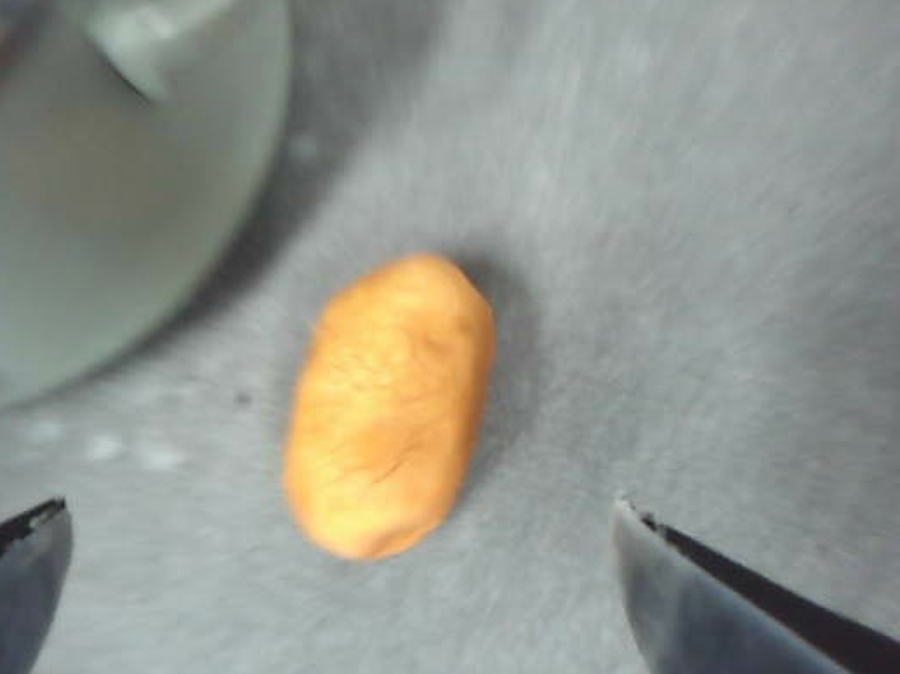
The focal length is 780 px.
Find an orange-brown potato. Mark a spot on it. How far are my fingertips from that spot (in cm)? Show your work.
Where the fingertips would meet: at (357, 520), depth ~ 13.4 cm
Orange-brown potato: at (391, 384), depth ~ 21.3 cm
Forward = object depth - fingertip depth = 21.3 - 13.4 = 7.9 cm
Right of the fingertips ~ 0.9 cm
Down from the fingertips ~ -2.2 cm
Straight-line distance = sqrt(forward**2 + right**2 + down**2) = sqrt(7.9**2 + 0.9**2 + (-2.2)**2) = 8.2 cm
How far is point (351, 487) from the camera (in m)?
0.210
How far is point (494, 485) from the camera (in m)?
0.253
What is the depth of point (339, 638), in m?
0.252
